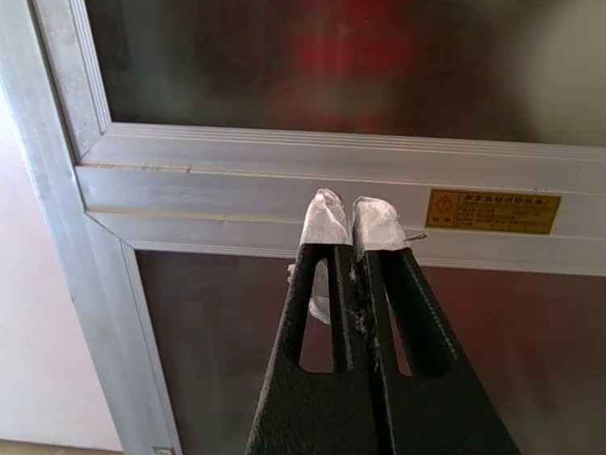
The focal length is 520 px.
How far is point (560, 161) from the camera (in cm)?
33.3
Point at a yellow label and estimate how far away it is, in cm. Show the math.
Pixel: (463, 209)
Edge pixels: (428, 207), (555, 215)
Apparent span = sqrt((555 - 428)^2 + (215 - 207)^2) = 127 px
Actual span: about 8.6 cm
Depth = focal length * actual span / apparent span = 520 * 8.6 / 127 = 35.2 cm
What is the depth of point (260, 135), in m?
0.357
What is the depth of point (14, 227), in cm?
69.4
